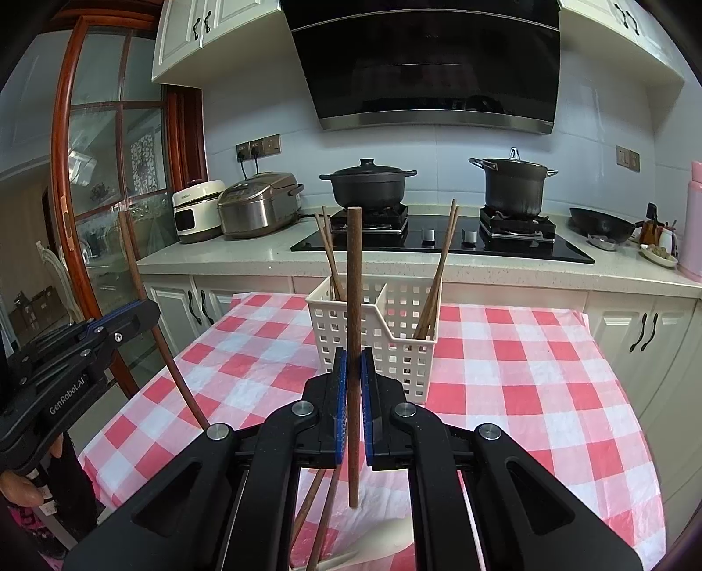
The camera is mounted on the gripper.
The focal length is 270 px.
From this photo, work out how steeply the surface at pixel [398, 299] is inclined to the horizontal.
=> 87°
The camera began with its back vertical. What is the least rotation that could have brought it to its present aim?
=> 24°
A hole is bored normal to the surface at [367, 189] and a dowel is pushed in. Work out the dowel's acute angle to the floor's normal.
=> 76°
